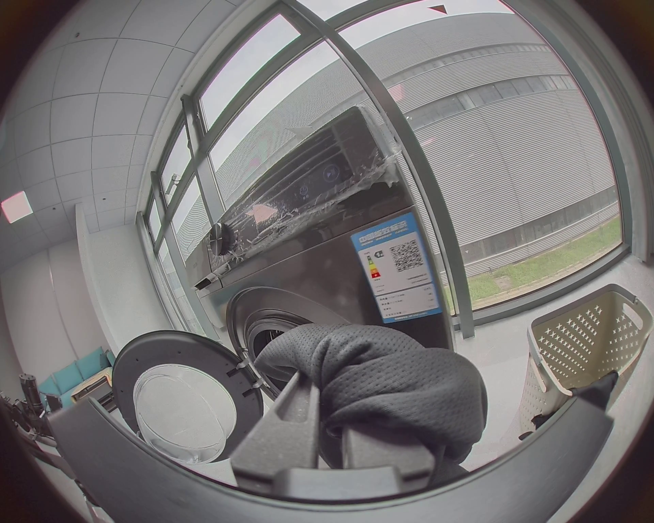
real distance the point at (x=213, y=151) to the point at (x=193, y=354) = 69.7 in.
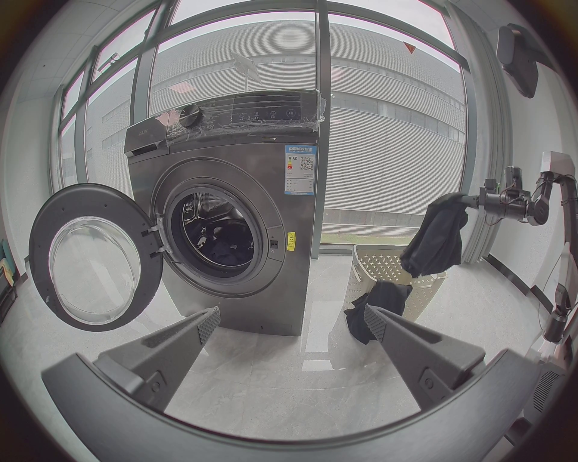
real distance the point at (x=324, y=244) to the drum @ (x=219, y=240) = 33.6 in.
